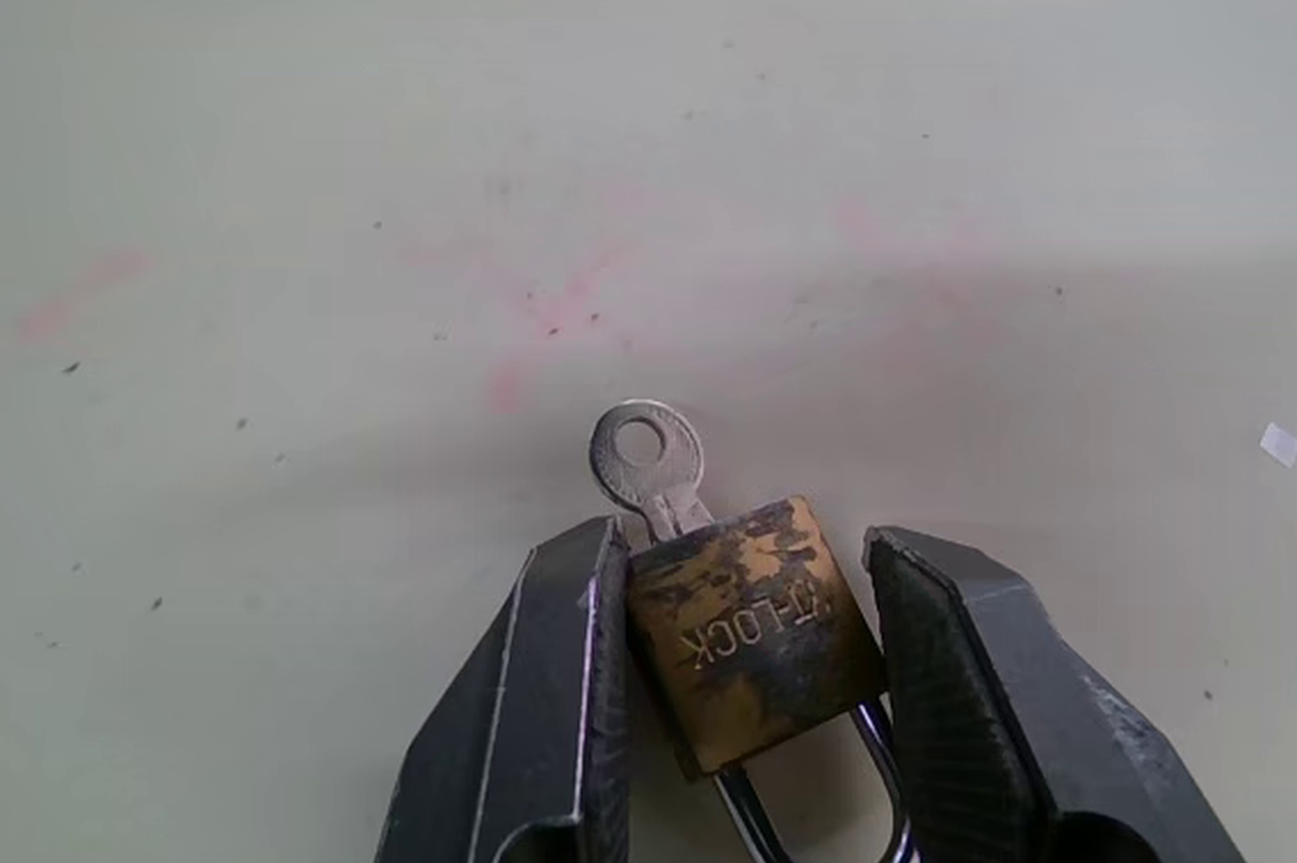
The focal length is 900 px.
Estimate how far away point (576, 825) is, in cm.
6.0
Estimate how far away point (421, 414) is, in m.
0.114
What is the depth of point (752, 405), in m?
0.119
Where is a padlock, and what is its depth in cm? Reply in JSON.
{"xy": [756, 649], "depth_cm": 9.3}
